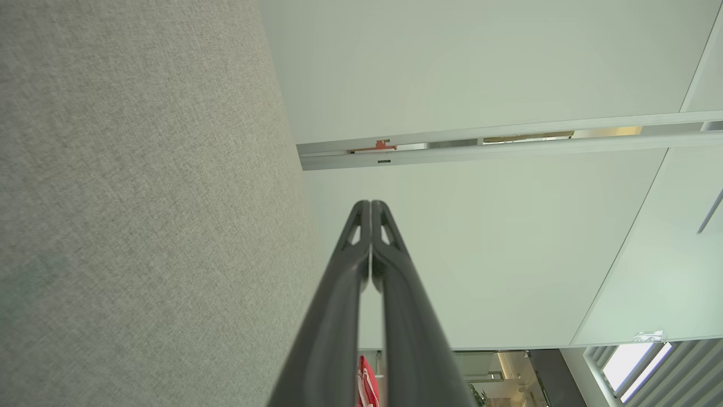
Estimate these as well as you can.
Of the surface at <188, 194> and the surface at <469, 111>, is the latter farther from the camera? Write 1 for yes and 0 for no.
1

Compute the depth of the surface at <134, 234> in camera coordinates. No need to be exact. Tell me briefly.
Roughly 15 cm from the viewpoint.

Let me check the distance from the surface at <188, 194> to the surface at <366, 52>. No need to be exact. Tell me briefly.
It's about 56 cm.

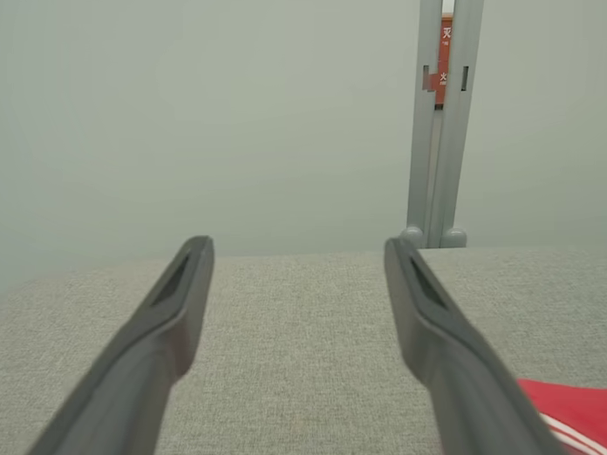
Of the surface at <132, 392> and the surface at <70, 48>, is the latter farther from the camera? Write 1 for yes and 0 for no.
1

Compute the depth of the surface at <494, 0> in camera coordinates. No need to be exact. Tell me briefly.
Roughly 57 cm from the viewpoint.

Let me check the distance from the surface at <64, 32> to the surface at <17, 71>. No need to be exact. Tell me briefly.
It's about 10 cm.

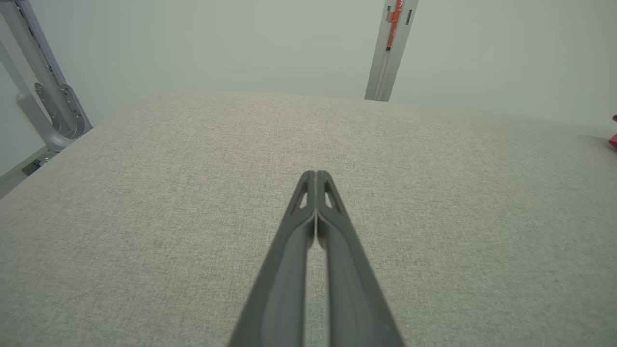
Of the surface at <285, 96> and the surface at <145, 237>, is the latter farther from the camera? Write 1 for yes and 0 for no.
0

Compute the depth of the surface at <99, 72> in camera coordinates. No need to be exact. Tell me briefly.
Roughly 71 cm from the viewpoint.

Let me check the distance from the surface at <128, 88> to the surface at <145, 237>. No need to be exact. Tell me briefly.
It's about 79 cm.

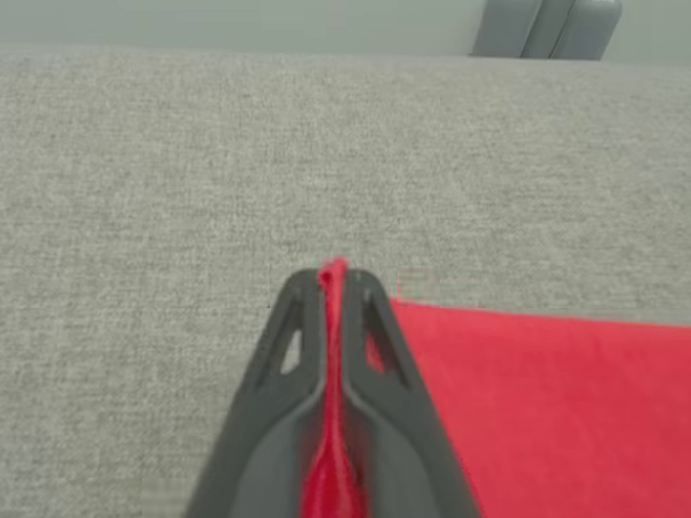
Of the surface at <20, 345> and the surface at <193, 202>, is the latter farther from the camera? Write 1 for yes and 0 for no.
1

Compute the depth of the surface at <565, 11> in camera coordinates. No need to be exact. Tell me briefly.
Roughly 54 cm from the viewpoint.

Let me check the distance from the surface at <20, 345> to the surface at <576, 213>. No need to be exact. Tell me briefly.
It's about 15 cm.

